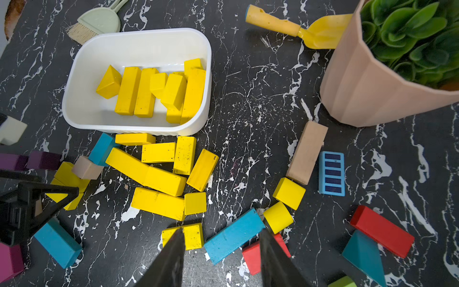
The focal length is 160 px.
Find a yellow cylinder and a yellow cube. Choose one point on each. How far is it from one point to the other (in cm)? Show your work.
Yellow cylinder: at (278, 217), depth: about 21.7 cm
Yellow cube: at (289, 193), depth: about 21.9 cm
Gap across the image: about 3.3 cm
Depth gap = 21.9 - 21.7 = 0.2 cm
Straight-line distance = sqrt(gap across the image^2 + depth gap^2) = sqrt(3.3^2 + 0.2^2) = 3.3 cm
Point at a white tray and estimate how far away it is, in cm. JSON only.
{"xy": [139, 37], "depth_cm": 27.8}
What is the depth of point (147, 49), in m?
0.299
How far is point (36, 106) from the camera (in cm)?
35.7
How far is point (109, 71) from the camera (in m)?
0.307
